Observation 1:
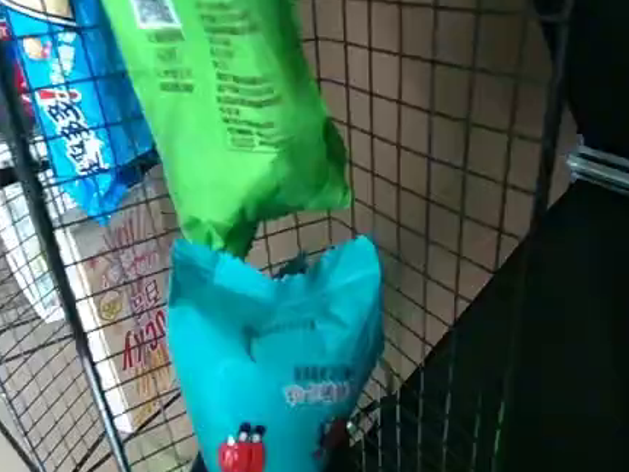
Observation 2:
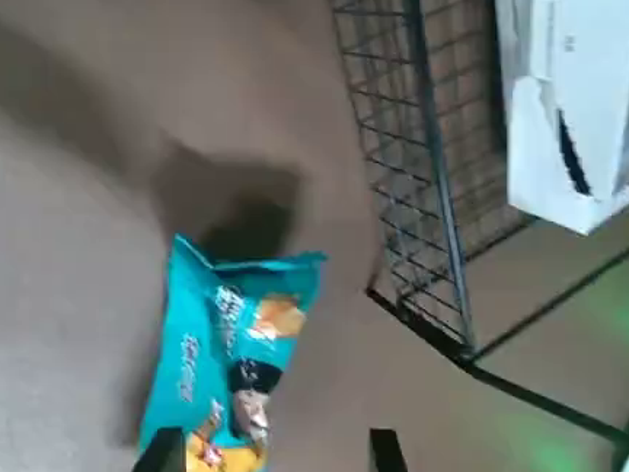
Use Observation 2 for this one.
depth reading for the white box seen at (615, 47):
7 inches.
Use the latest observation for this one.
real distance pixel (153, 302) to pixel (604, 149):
7 inches.
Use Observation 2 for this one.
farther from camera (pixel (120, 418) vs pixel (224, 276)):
Pixel (120, 418).
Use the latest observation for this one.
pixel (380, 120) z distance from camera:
9 inches.
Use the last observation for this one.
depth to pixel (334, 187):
9 inches.
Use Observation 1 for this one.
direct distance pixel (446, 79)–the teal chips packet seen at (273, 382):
25 inches.
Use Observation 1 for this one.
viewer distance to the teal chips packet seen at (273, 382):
4 inches.
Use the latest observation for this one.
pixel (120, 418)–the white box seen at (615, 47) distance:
9 inches.
